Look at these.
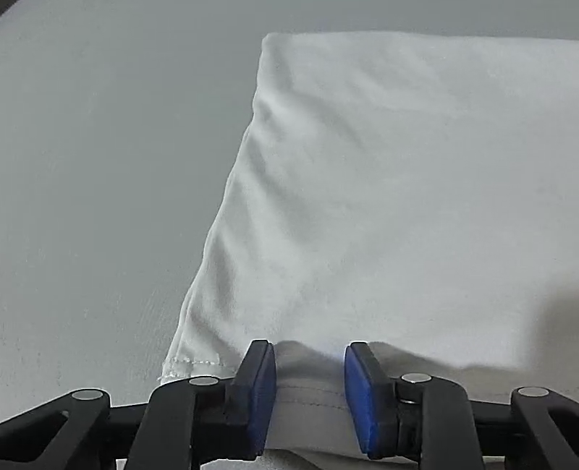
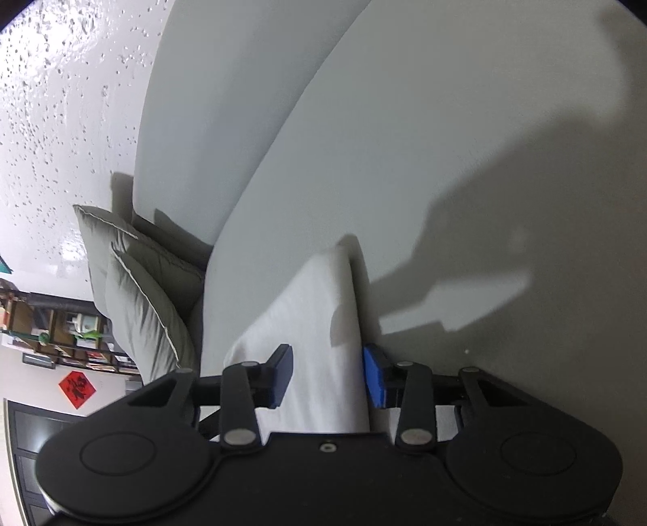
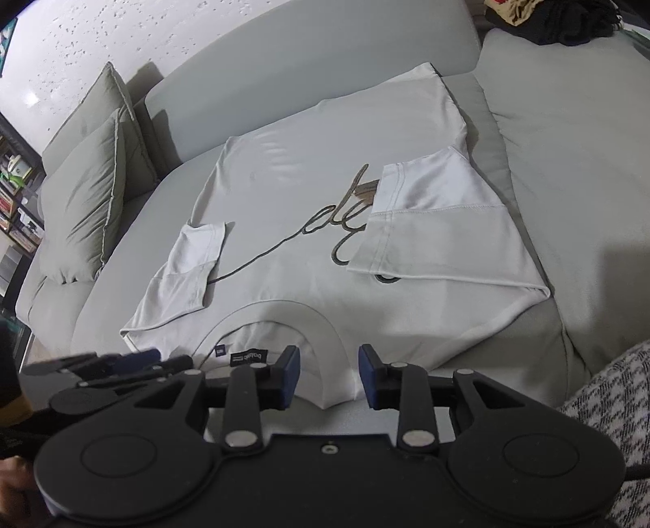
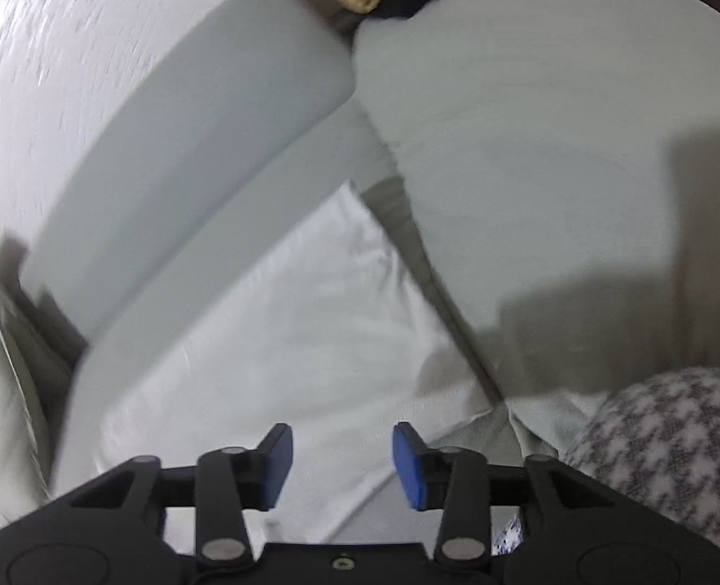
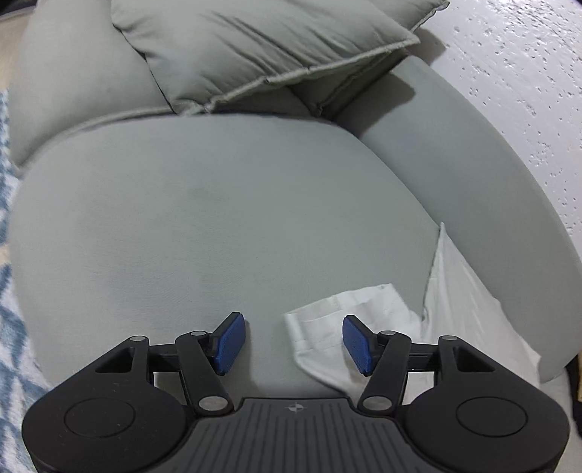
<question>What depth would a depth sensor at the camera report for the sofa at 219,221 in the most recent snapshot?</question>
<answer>0.212 metres</answer>
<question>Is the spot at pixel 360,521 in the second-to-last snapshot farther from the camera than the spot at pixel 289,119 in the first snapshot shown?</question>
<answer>no</answer>
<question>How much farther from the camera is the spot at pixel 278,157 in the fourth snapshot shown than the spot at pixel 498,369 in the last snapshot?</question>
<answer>0.492 metres</answer>
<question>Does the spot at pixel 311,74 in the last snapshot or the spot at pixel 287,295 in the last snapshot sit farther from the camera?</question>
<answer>the spot at pixel 311,74 in the last snapshot</answer>
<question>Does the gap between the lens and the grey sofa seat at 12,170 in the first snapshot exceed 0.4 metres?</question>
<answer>no</answer>
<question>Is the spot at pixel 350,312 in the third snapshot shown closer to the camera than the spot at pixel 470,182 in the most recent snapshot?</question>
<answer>yes</answer>
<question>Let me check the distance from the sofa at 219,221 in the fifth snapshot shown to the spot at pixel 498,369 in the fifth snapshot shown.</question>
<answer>0.199 metres</answer>
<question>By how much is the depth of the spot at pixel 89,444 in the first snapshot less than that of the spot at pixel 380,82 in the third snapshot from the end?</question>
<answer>0.384 metres</answer>
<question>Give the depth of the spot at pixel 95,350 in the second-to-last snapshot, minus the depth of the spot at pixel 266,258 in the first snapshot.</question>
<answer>0.527 metres</answer>
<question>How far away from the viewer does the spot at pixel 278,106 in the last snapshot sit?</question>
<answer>0.449 metres</answer>
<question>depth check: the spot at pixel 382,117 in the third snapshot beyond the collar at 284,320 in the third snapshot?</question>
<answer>yes</answer>
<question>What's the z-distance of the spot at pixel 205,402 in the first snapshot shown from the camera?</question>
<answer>0.099 metres</answer>
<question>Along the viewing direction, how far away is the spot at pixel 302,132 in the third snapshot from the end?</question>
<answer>0.457 metres</answer>
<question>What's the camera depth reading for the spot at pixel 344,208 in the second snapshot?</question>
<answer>0.199 metres</answer>
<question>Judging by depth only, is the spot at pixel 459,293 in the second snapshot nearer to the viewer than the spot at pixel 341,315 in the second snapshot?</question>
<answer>yes</answer>
